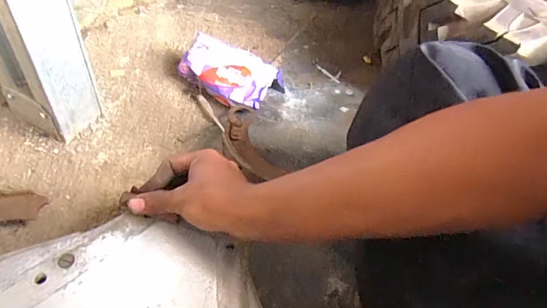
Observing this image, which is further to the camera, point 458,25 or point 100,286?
point 458,25

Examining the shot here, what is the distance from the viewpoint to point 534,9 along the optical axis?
525 mm

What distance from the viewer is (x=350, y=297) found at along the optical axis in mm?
461

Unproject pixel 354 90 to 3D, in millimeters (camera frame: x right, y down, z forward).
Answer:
(146, -115, 727)

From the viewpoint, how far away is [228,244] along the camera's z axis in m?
0.417

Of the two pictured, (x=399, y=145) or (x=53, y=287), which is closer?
(x=399, y=145)

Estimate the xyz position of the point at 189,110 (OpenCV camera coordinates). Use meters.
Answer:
(-0.138, -0.071, 0.660)

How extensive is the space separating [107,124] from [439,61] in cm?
47.3

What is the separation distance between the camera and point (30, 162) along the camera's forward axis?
1.831ft

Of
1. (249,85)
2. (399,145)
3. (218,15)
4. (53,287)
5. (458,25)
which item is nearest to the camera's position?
(399,145)

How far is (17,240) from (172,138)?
0.781ft

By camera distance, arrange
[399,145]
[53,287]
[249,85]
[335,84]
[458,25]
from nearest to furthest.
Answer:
[399,145], [53,287], [458,25], [249,85], [335,84]

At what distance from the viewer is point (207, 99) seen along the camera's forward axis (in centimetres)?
66.7

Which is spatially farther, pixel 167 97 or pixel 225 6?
pixel 225 6

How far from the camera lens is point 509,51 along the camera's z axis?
0.496 metres

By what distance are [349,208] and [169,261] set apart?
0.606 feet

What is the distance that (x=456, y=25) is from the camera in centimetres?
56.3

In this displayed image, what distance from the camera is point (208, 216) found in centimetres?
36.4

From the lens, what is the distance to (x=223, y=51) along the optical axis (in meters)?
0.664

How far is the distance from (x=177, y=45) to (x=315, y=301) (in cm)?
55.4

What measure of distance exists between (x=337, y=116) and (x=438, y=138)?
1.287 feet

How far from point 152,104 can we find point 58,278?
358mm

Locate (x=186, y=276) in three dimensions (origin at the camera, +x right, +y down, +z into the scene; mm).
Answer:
(-82, 116, 380)
